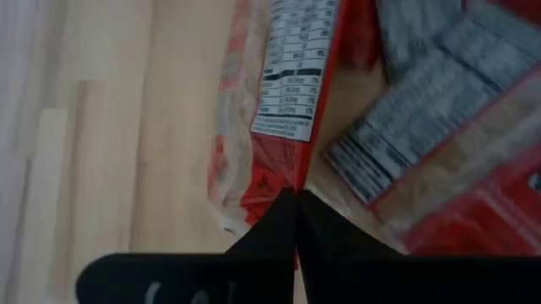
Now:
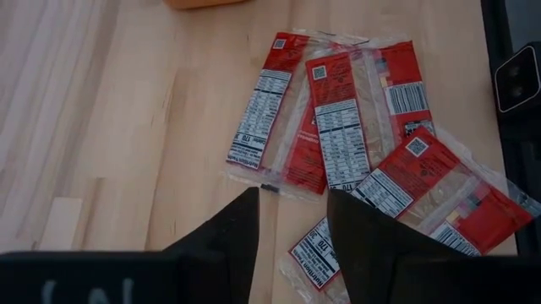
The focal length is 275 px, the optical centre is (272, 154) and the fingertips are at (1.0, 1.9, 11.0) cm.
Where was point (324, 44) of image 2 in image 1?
out of view
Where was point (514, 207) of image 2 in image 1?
out of view
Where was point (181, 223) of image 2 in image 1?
[176, 128]
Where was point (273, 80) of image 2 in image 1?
out of view
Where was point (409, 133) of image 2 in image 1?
out of view
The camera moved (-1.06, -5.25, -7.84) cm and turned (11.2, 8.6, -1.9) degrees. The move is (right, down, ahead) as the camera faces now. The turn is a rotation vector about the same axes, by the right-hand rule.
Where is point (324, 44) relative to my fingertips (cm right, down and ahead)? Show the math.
Match in image 1: out of view, so can't triangulate
Depth by eye ~ 29.3 cm
Right of the camera = (x - centre x) * depth / focal length = (324 - 272) * 29.3 / 275 = 5.5 cm
Down from the camera = (y - centre y) * depth / focal length = (44 - 154) * 29.3 / 275 = -11.7 cm
From the fingertips = (right, down, depth) - fingertips = (5.5, -11.7, 29.3) - (1.0, 1.9, 11.0) = (4.5, -13.6, 18.3) cm
Is that point where the fingertips would close? no
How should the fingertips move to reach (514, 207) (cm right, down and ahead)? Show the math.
Match in image 1: out of view, so can't triangulate
Depth by eye ~ 20.2 cm
Right of the camera ~ 18.1 cm
Down from the camera ~ 4.0 cm
From the fingertips = (right, down, depth) - fingertips = (18.1, 4.0, 20.2) - (1.0, 1.9, 11.0) = (17.1, 2.1, 9.2) cm
Is that point where the fingertips would close? no
